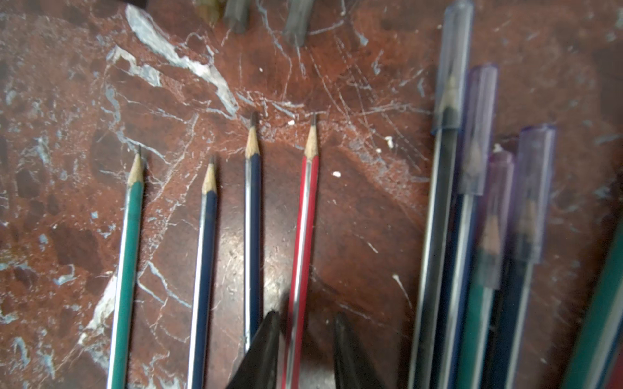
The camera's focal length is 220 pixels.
[request] How far off are the gripper fingertips from the red pencil @ (310, 159)?
[reply] roughly 0.065 m
[request] From the tips of the fingers, how far forward along the approach axis is the dark pencil @ (204, 268)?
[reply] roughly 0.015 m
[request] Align with the dark pencil @ (204, 268): left or right?
[reply] left
